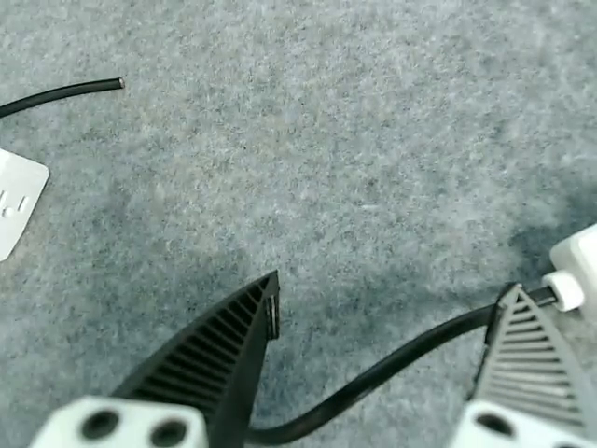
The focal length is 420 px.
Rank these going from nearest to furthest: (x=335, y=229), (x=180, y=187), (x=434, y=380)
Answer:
(x=434, y=380)
(x=335, y=229)
(x=180, y=187)

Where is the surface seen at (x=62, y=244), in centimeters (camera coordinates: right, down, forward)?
(-10.5, 0.9, 18.8)

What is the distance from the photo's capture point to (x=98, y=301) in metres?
0.176

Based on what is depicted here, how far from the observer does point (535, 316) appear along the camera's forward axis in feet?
0.330

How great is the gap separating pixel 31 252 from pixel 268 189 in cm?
11.3

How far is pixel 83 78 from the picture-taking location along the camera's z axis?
21.7 centimetres

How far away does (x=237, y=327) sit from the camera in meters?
0.108

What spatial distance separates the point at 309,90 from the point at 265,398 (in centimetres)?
12.5

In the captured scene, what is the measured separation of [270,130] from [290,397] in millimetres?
107

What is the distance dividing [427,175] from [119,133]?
0.142 meters

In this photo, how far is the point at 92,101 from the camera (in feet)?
0.690

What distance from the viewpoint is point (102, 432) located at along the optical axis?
0.237 feet

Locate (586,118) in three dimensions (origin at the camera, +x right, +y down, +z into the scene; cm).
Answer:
(10.4, -3.8, 15.3)

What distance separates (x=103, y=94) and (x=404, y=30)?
146 mm

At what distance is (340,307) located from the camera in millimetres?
153

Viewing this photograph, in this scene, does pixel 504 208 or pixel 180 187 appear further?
pixel 180 187

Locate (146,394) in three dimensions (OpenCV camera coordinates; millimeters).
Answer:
(-30, 33, 82)

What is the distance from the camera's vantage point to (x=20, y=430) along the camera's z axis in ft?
0.545

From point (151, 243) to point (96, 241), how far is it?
2.7 centimetres

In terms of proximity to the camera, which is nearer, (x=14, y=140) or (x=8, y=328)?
(x=8, y=328)

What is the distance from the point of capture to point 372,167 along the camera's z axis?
0.166 m

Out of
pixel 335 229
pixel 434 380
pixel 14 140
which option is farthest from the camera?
pixel 14 140

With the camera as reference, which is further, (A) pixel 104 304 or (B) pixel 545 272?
(A) pixel 104 304
